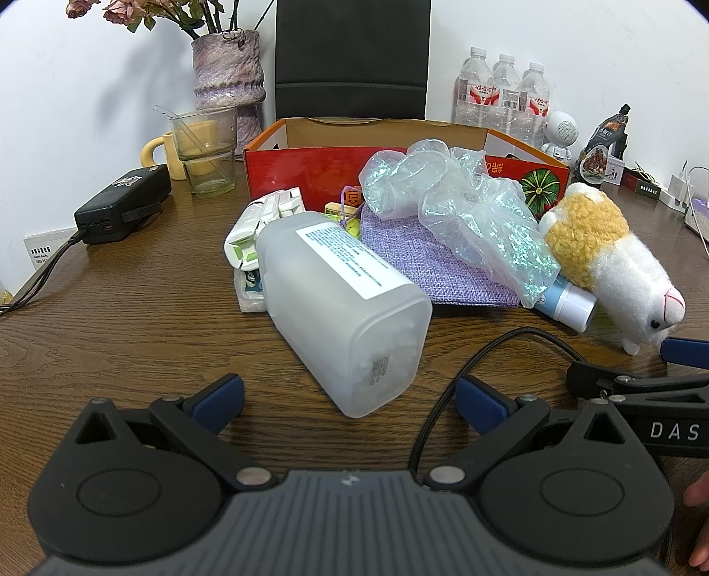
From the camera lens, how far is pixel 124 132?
563mm

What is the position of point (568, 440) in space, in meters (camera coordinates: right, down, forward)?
(0.054, 0.035, 0.064)

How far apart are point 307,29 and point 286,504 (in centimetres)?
58.7

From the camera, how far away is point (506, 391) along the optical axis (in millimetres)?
153

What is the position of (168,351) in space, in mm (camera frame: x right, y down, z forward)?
(-108, 31, 171)

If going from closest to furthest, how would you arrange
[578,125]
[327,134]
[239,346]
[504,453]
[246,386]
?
[504,453], [246,386], [239,346], [327,134], [578,125]

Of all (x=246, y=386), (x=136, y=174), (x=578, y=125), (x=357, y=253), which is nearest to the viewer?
(x=357, y=253)

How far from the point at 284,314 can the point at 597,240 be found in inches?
6.85

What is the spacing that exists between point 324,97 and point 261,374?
0.483 metres

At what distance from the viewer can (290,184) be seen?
0.286 meters

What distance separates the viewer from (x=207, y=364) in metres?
0.166

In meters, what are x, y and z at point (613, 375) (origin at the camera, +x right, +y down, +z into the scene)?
(0.113, 0.033, 0.108)

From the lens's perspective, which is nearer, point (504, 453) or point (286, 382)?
point (504, 453)

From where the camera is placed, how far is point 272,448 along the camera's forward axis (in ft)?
0.427

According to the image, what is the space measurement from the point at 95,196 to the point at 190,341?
26.8 centimetres

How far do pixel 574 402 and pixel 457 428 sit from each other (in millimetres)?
71

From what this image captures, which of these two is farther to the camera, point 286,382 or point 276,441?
point 286,382

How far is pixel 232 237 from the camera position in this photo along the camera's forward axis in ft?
0.637

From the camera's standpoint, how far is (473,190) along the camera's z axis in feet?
0.661

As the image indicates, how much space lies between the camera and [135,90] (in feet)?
1.668

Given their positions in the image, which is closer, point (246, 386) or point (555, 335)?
point (246, 386)

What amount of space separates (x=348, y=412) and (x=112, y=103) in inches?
33.04

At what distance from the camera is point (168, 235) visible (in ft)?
0.938
